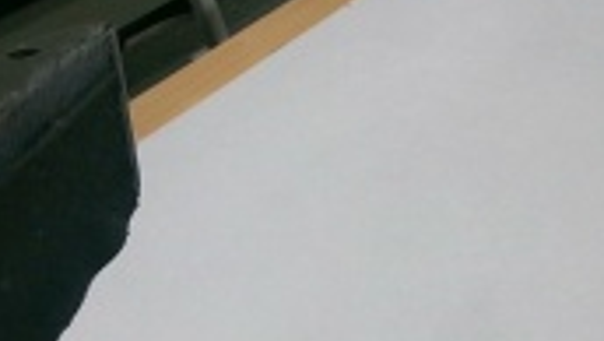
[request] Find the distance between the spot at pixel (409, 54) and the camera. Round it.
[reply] The camera sees the spot at pixel (409, 54) at a depth of 50 centimeters.
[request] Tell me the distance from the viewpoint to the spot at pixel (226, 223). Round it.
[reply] In this image, the depth of the spot at pixel (226, 223) is roughly 41 centimeters.
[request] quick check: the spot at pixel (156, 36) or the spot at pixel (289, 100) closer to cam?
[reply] Comparing the spot at pixel (156, 36) and the spot at pixel (289, 100), the smaller distance from the camera belongs to the spot at pixel (289, 100).
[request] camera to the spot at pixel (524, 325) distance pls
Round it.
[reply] From the viewpoint of this photo, the spot at pixel (524, 325) is 30 centimeters away.
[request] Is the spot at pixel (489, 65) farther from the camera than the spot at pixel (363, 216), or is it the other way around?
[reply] Between the spot at pixel (489, 65) and the spot at pixel (363, 216), the more distant from the lens is the spot at pixel (489, 65).
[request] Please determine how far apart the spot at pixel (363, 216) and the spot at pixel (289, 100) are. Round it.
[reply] The distance from the spot at pixel (363, 216) to the spot at pixel (289, 100) is 14 centimeters.
